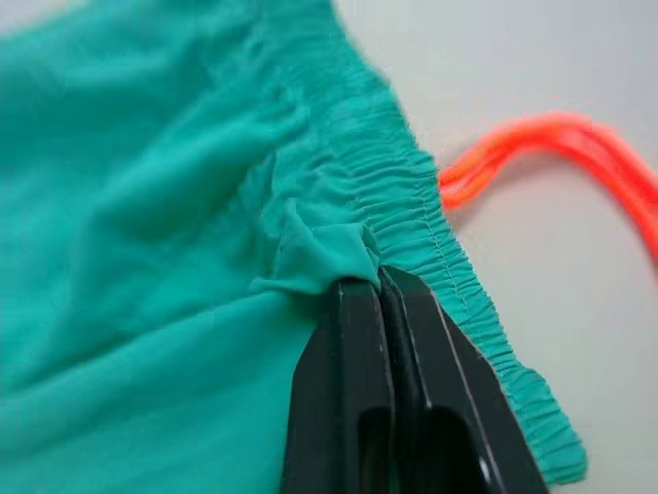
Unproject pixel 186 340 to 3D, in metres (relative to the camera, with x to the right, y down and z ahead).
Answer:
(-0.031, 0.021, 0.089)

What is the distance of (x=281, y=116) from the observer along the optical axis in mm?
105

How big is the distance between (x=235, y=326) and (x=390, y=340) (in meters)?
0.038

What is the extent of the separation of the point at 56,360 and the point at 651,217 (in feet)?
0.516

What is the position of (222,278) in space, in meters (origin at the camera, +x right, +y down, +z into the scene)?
(-0.026, 0.008, 0.099)

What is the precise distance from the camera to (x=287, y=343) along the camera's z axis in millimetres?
90

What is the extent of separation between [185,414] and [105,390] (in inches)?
0.70

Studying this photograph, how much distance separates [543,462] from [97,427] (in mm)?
90

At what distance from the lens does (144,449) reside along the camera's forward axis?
0.083m

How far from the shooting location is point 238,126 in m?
0.106

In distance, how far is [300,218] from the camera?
9.5cm

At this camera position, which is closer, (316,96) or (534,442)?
(534,442)

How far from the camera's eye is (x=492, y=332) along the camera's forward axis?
0.091 metres

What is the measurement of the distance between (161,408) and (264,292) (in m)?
0.033

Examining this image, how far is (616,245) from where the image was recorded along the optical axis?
11.2cm

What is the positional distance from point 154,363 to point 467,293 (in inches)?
2.82

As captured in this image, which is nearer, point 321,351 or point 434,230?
point 321,351

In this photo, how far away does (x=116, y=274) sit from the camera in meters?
0.100

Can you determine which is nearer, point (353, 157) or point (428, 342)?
point (428, 342)

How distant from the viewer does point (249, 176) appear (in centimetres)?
10.4

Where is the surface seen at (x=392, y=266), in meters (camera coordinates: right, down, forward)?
(0.015, 0.004, 0.092)
